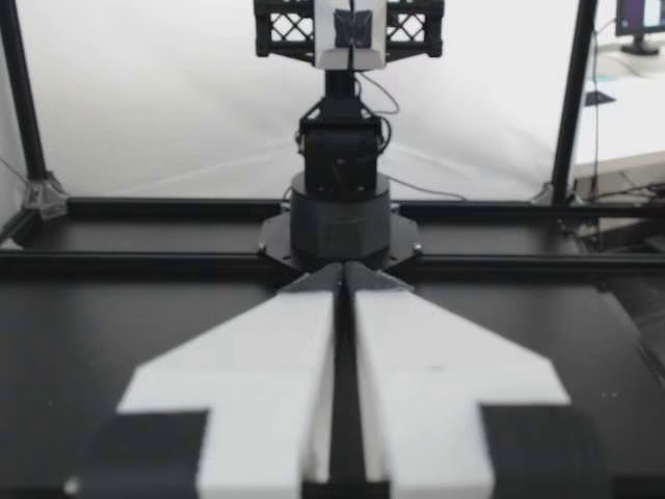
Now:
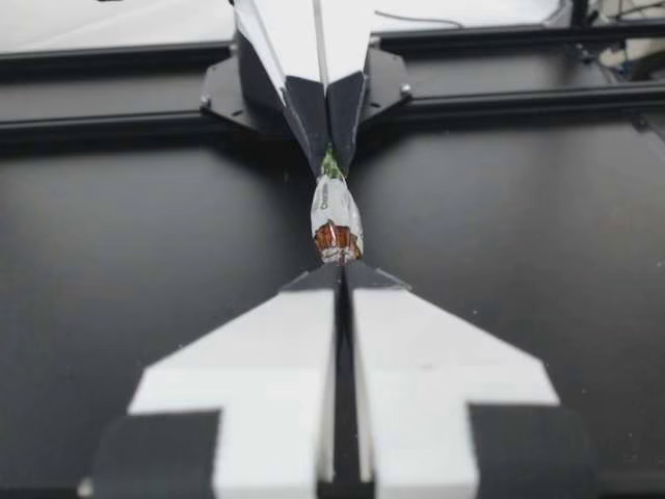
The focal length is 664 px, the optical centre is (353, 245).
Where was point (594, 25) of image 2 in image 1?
[571, 205]
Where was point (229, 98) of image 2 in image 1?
[280, 245]
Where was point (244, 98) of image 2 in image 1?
[292, 246]
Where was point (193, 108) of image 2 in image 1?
[251, 251]
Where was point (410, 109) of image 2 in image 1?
[421, 263]
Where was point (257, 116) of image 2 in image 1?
[300, 259]
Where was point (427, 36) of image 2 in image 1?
[438, 206]
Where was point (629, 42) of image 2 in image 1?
[600, 219]
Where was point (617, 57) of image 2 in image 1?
[591, 230]
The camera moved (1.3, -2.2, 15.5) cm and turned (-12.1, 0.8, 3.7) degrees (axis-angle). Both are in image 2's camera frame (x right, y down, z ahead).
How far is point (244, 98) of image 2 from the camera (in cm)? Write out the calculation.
In image 1: (292, 246)
Lens distortion: small
With the camera's turn undone = (292, 246) rotated by (12.1, -0.8, -3.7) degrees = (277, 108)
Shift in x = 277 - 244 = 33 px
Pixels from centre = 277 - 353 = -76 px
Depth = (focal length · move right - pixels from centre · move ahead) / shift = (664 · 1.3 - (-76) · 15.5) / 33 = (863.2 - (-1178)) / 33 = 2041.2 / 33 = 61.9 cm
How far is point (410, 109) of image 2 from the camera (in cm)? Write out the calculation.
In image 1: (421, 263)
Lens distortion: small
With the camera's turn undone = (421, 263) rotated by (12.1, -0.8, -3.7) degrees = (409, 117)
Shift in y = 117 - 109 = 8 px, too small to triangulate
Depth ≈ 61.9 cm
